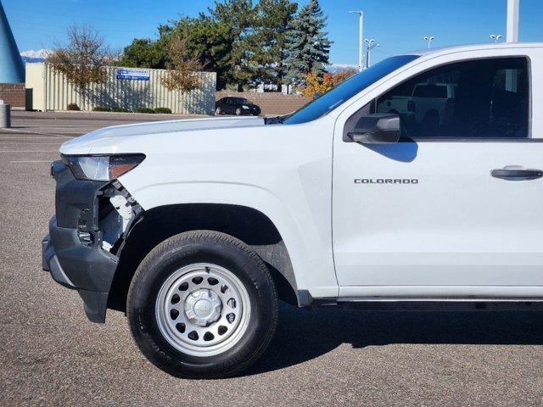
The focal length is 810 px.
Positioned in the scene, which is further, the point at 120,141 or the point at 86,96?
the point at 86,96

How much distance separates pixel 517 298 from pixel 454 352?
2.59 ft

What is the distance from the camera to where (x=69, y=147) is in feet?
16.9

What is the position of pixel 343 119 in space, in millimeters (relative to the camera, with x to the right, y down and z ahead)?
(444, -517, 5000)

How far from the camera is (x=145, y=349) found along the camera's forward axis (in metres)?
4.92

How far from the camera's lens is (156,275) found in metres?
4.84

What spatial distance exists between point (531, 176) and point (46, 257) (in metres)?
3.15

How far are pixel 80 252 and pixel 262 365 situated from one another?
55.5 inches

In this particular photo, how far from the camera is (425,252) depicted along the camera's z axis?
494 centimetres

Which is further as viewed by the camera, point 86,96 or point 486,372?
point 86,96

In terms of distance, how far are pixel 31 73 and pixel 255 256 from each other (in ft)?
205

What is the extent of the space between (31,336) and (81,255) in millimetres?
1188

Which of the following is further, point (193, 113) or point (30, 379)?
point (193, 113)

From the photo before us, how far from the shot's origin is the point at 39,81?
2451 inches

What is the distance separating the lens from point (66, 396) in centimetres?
469

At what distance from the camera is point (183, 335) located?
5.00 metres

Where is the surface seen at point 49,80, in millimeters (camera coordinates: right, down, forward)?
(-17010, -9399, 61906)

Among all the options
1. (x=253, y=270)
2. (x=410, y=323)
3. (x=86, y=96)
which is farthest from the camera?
(x=86, y=96)

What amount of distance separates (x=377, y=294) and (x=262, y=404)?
99cm

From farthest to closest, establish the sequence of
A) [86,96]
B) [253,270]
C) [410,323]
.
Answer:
1. [86,96]
2. [410,323]
3. [253,270]

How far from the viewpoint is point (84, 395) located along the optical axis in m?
4.71

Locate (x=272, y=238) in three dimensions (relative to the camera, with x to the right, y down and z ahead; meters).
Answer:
(0.01, 0.22, 5.15)

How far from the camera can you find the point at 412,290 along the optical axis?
4.98 meters
